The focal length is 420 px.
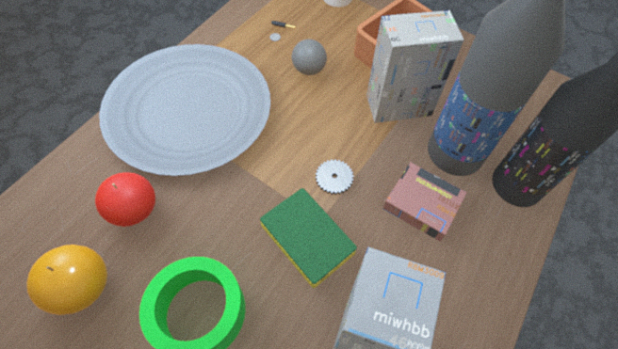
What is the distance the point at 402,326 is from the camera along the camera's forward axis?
32.2cm

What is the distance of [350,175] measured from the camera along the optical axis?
23.66 inches

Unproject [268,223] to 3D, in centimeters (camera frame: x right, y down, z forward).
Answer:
(-5.1, 6.2, 54.7)

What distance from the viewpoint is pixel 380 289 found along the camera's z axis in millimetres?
336

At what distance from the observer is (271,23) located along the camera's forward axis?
0.75 m

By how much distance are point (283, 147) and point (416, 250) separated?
0.795ft

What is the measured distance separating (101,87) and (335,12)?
1.22m

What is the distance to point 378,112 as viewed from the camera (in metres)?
0.63

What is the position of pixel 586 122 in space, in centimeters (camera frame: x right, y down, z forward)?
(28.9, -5.4, 42.0)

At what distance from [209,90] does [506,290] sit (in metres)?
0.52

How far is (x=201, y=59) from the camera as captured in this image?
69.7cm

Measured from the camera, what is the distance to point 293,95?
0.68m

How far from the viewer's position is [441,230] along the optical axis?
53.9 cm

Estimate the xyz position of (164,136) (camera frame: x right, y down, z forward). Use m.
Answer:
(-0.210, -0.055, 0.635)

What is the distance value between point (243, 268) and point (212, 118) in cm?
23.7

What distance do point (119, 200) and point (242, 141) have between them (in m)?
0.18

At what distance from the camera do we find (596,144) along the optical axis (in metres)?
0.44

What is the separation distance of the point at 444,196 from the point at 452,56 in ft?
0.61
